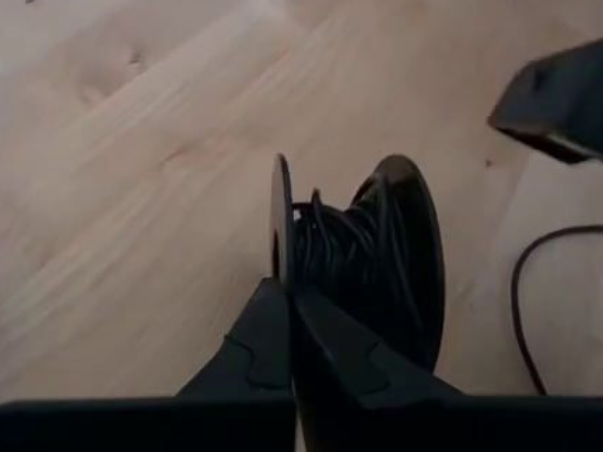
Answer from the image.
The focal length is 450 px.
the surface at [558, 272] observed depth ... 19.8 cm
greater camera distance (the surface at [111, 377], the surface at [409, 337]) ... the surface at [111, 377]
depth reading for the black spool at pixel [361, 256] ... 11.6 cm
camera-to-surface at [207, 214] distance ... 17.5 cm
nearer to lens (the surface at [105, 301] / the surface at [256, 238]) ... the surface at [105, 301]
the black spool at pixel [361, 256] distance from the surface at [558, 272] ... 12.2 cm
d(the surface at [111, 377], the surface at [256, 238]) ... 7.1 cm
